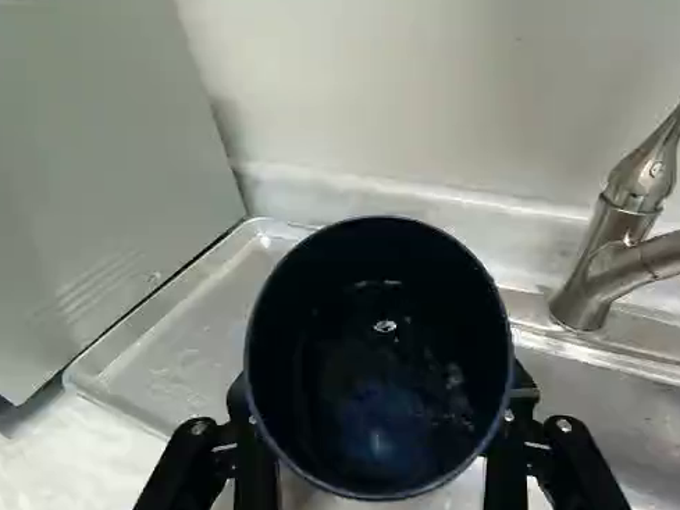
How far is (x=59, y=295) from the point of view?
1.152ft

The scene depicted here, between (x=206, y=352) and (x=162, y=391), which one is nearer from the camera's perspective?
(x=162, y=391)

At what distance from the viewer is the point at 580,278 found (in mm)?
301

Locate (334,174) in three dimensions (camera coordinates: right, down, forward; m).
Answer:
(-0.006, -0.117, 0.499)

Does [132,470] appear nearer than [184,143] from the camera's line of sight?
Yes

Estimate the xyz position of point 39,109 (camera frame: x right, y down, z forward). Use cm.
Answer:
(-24.8, -12.1, 30.5)

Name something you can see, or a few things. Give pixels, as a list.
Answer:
- cup (380, 328)

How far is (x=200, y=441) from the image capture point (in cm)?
11.7

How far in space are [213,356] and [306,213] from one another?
253mm

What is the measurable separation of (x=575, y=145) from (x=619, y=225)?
0.13m

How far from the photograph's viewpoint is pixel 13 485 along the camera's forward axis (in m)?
0.30

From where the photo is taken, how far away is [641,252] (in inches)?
8.66

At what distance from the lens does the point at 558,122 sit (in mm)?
342

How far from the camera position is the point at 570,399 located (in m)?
0.33

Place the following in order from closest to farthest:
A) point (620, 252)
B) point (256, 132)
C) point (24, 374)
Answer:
point (620, 252) → point (24, 374) → point (256, 132)

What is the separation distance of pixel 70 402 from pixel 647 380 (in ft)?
1.92

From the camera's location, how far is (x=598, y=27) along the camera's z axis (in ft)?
0.94

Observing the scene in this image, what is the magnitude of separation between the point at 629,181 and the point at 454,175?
208mm
